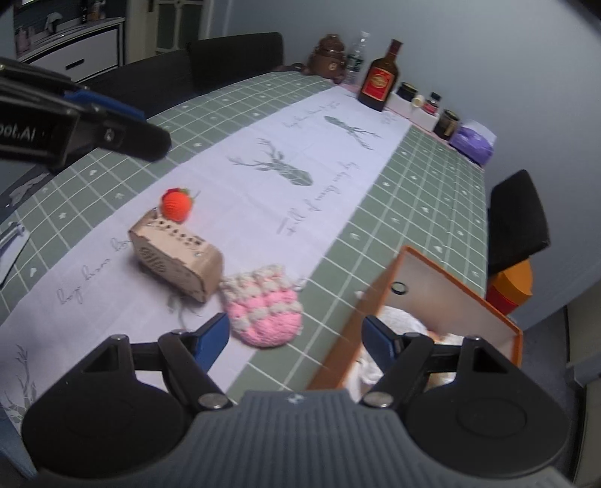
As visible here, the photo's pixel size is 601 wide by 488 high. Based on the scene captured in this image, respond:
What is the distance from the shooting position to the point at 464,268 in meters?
0.479

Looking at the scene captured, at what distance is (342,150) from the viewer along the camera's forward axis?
601 millimetres

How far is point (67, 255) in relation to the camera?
308 millimetres

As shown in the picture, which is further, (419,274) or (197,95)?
(197,95)

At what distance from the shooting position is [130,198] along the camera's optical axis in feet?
1.283

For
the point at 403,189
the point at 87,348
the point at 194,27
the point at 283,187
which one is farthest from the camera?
the point at 194,27

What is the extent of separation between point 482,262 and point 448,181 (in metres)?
0.262

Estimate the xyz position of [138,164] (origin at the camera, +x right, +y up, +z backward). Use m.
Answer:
(-0.285, 0.160, -0.437)

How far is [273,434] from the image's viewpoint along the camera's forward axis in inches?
1.75

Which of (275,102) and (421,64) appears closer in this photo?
(275,102)

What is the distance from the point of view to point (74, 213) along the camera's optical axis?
34.8cm

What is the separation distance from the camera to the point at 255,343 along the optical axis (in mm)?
308

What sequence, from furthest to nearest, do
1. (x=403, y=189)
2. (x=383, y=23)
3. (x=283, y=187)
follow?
(x=383, y=23) → (x=403, y=189) → (x=283, y=187)

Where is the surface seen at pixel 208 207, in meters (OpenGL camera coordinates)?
(-0.135, 0.069, -0.418)

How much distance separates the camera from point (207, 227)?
0.397 metres

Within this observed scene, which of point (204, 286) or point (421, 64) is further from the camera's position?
point (421, 64)

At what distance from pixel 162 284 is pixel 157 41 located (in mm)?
1931

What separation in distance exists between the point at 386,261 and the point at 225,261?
0.819 ft

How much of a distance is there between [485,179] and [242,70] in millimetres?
952

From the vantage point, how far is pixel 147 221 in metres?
0.291

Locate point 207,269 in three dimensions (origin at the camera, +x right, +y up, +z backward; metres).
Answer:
(-0.091, -0.018, -0.281)

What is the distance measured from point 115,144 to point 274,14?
47.22 inches

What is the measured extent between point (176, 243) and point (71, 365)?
0.672 feet
